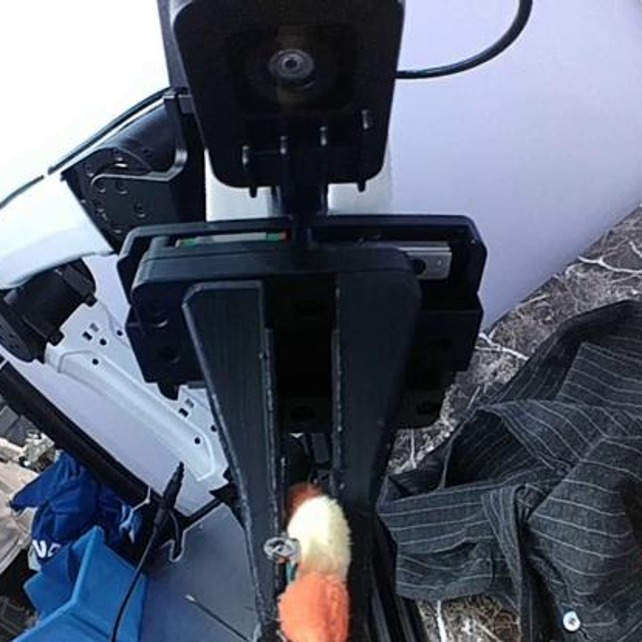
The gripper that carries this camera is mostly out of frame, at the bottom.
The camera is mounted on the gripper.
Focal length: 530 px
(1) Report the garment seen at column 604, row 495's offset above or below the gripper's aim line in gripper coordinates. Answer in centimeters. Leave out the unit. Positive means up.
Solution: -6.7
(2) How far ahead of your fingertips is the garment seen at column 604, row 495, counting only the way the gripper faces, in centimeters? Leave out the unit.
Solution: 12.0
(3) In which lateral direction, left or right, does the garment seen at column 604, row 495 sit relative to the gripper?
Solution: right
